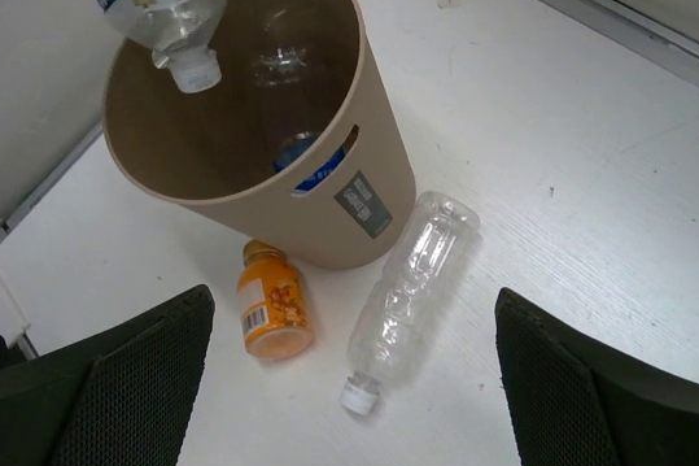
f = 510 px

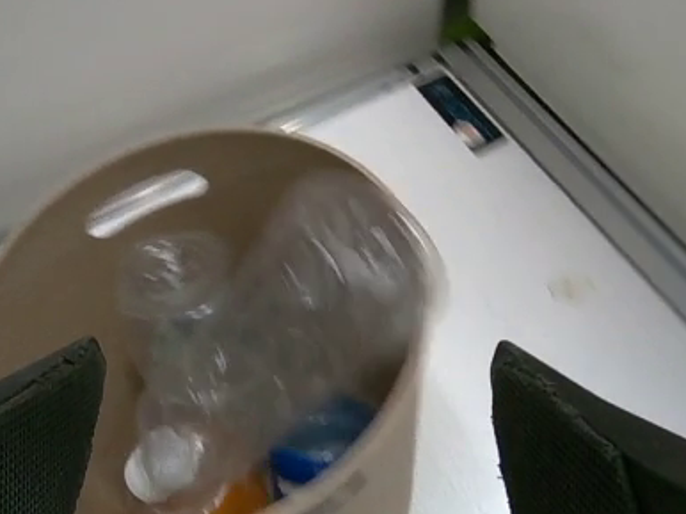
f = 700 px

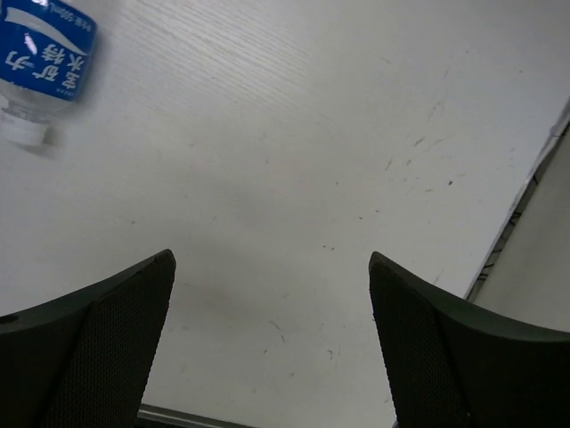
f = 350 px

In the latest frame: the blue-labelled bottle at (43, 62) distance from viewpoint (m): 0.26
